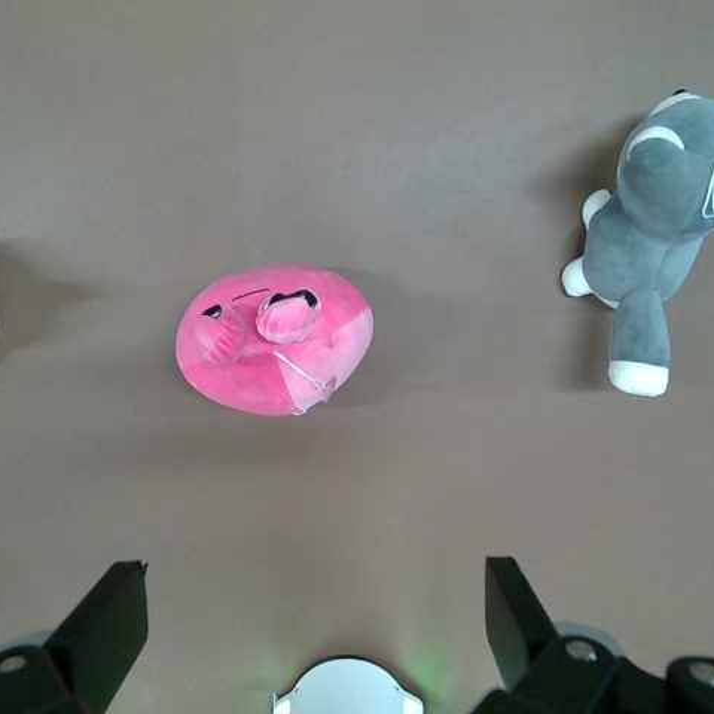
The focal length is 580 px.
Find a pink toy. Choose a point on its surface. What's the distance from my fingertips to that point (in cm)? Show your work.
Where the fingertips would meet: pixel (316, 569), depth ≈ 16.4 cm
Pink toy: pixel (272, 335), depth ≈ 45.1 cm
Forward = object depth − fingertip depth = 45.1 − 16.4 = 28.7 cm
Right of the fingertips ≈ -5.3 cm
Down from the fingertips ≈ -7.8 cm
Distance = √(forward² + right² + down²) = √(28.7² + (-5.3)² + (-7.8)²) = 30.2 cm
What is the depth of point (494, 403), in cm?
64.9
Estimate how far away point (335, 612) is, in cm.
70.4
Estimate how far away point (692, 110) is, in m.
0.462
